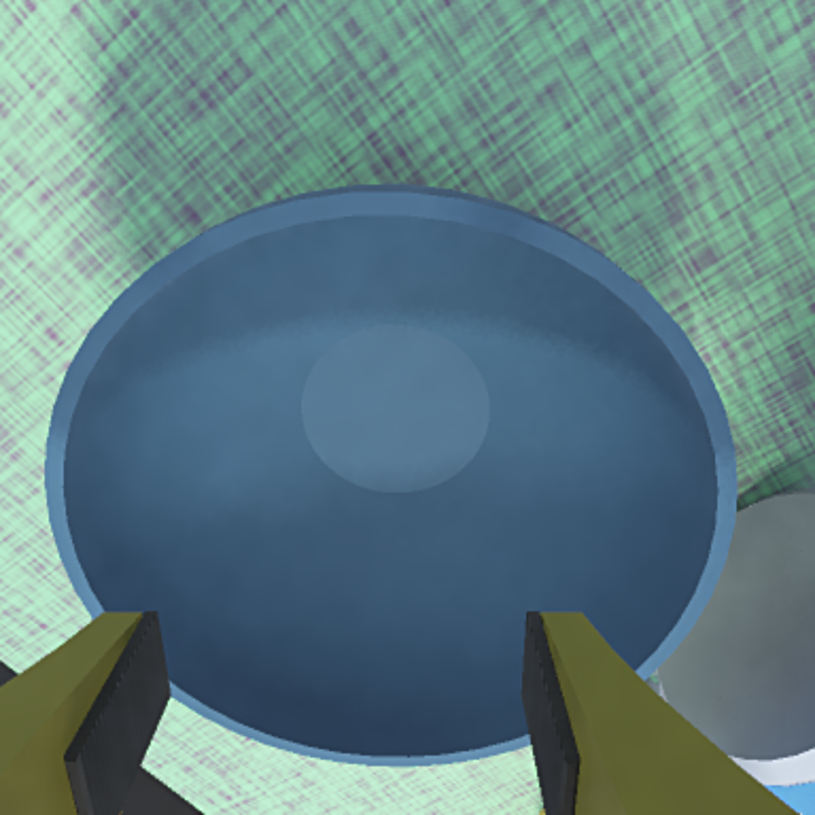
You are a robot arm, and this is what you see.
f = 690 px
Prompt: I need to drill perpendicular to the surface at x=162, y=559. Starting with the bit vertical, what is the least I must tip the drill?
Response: 72 degrees.

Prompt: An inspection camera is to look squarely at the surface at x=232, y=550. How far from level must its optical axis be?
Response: 41 degrees.

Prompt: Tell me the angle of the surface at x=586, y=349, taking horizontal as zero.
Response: 49 degrees.

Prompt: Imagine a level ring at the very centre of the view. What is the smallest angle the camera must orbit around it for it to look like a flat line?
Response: 64 degrees.

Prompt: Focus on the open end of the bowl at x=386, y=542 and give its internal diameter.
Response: 6 inches.

